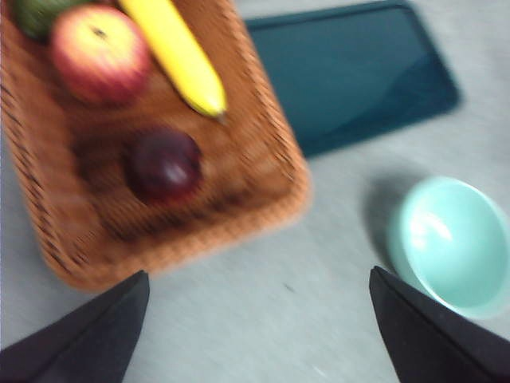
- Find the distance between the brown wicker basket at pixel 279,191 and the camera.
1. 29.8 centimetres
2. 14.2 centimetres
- 1. 29.8 centimetres
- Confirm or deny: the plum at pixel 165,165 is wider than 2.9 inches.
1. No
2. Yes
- 1. No
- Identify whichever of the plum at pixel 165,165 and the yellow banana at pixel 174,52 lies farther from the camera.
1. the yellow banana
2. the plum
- 1. the yellow banana
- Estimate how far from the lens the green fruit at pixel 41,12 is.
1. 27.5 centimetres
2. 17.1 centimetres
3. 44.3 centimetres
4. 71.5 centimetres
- 1. 27.5 centimetres
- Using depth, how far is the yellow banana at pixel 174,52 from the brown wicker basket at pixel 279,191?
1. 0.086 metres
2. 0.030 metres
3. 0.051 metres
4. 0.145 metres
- 4. 0.145 metres
